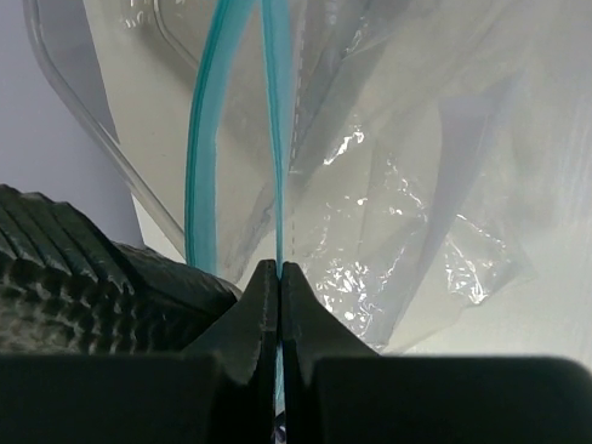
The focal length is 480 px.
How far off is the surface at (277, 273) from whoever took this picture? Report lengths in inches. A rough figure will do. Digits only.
5
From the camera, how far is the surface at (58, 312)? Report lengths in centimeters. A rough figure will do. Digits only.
10
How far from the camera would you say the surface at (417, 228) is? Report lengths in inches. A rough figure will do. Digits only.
12
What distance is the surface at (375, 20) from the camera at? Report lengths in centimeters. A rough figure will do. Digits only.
27
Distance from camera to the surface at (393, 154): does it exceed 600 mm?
No.
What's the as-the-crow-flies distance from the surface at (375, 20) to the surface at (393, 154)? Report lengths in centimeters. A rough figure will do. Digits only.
8
